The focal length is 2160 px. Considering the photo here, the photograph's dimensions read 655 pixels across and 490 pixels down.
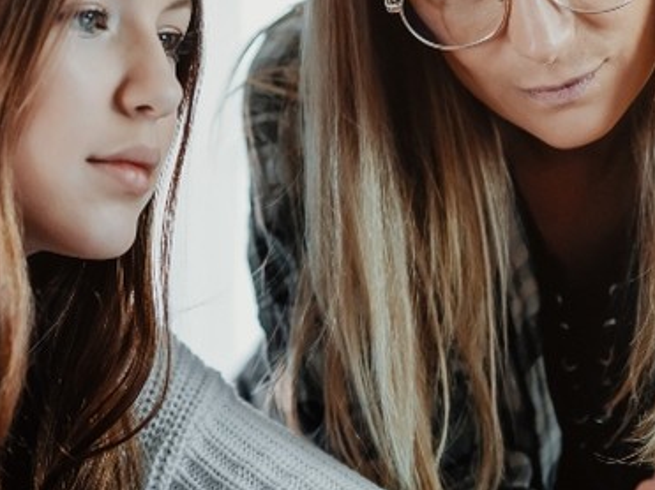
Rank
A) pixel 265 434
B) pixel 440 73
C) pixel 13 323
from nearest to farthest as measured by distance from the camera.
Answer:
pixel 13 323
pixel 265 434
pixel 440 73

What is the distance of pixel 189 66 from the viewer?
1444 millimetres

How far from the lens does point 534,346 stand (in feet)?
5.54

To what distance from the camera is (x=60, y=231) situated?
1282mm

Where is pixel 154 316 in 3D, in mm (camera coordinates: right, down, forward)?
(-113, 47, 1410)

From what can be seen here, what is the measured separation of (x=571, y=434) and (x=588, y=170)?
0.21m

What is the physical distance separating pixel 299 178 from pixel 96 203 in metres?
0.45

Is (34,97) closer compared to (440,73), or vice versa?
(34,97)

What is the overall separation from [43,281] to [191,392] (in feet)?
0.40

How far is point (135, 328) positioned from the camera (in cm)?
140

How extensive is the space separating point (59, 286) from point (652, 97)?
49 cm

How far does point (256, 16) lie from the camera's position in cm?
396

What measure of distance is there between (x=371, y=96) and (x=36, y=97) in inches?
17.6

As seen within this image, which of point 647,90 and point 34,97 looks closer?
point 34,97

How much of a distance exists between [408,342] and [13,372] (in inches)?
20.0

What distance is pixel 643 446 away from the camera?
1.63m

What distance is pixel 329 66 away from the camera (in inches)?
64.5

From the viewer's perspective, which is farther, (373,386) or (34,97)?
(373,386)

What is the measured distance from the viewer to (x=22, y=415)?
4.48 feet

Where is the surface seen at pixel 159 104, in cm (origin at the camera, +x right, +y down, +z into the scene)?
(-10, -8, 129)

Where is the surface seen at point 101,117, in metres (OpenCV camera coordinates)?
(-0.13, -0.08, 1.27)

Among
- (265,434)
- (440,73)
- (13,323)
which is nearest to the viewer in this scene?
(13,323)

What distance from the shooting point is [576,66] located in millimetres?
1569
